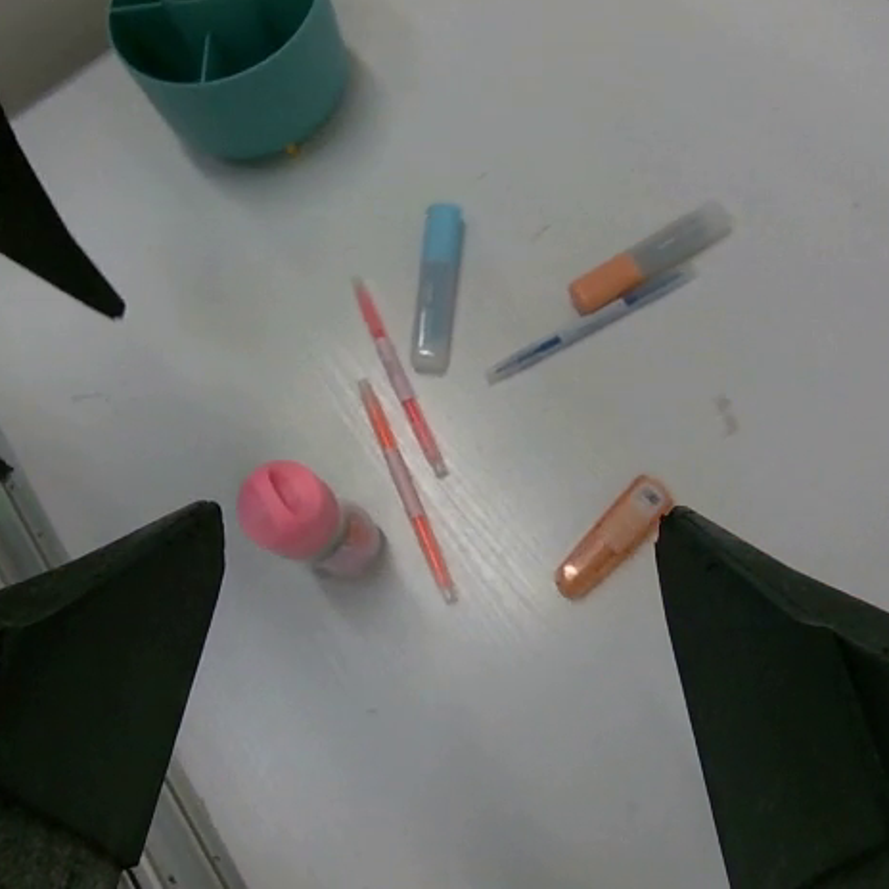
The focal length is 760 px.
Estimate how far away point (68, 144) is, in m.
0.593
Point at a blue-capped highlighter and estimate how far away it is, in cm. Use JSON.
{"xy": [443, 219], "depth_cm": 51.0}
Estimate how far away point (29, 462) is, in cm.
50.8
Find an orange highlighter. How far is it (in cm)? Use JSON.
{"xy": [631, 520], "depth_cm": 43.6}
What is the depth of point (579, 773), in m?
0.407
